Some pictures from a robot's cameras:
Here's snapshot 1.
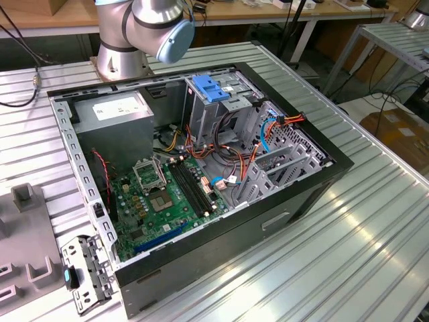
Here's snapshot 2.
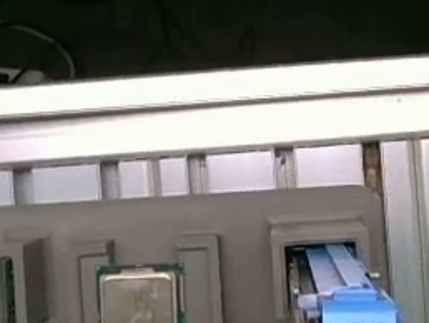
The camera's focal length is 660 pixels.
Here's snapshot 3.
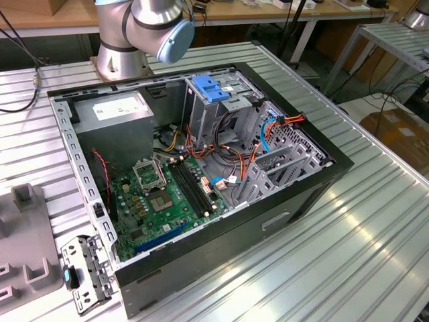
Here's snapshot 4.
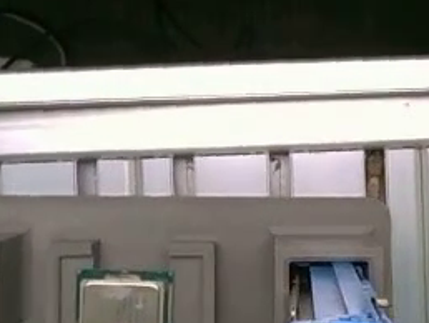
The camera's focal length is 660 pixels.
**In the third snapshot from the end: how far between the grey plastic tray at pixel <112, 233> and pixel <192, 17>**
87.8 cm

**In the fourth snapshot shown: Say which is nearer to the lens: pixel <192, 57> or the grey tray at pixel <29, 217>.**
the grey tray at pixel <29, 217>

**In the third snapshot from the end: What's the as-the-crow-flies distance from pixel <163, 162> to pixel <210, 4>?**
86.4 cm

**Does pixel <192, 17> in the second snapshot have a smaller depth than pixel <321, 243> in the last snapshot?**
nope

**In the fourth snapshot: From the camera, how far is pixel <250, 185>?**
27.5 cm

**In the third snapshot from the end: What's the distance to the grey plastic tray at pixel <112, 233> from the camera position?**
29.8 cm

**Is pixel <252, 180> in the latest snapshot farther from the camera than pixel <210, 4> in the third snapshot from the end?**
nope

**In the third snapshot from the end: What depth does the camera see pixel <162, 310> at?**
28.6 cm

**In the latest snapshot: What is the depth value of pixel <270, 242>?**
26.7 cm

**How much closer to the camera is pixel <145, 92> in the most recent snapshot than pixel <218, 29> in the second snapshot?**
84.6 cm

